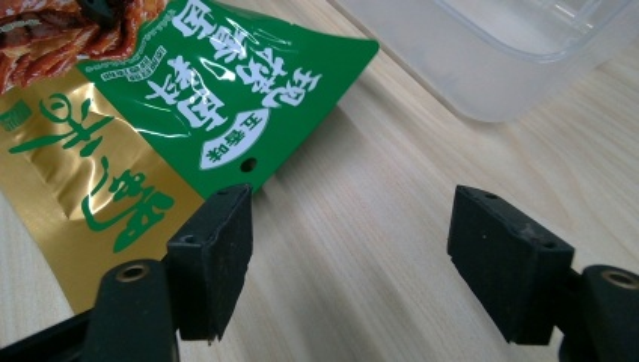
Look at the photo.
Estimate depth: the surface at column 540, row 136. Use centimetres.
=> The surface at column 540, row 136 sits about 17.3 cm away.
Tell me the distance from the viewpoint to the surface at column 594, row 56. Use centimetres.
=> Approximately 19.1 cm.
Could you check which is nearer to the camera, the surface at column 238, row 89 or the surface at column 368, row 305?
=> The nearer one is the surface at column 368, row 305.
Which would the camera see as farther away: the surface at column 296, row 255 or the surface at column 211, row 124?
=> The surface at column 211, row 124 lies farther out.
What distance separates the surface at column 18, row 116 from the camera (centimetres)?
=> Roughly 16.1 cm.
In the actual world, the surface at column 594, row 56 is how far from the surface at column 18, row 116 (centimetres)?
=> My estimate is 31.4 cm.
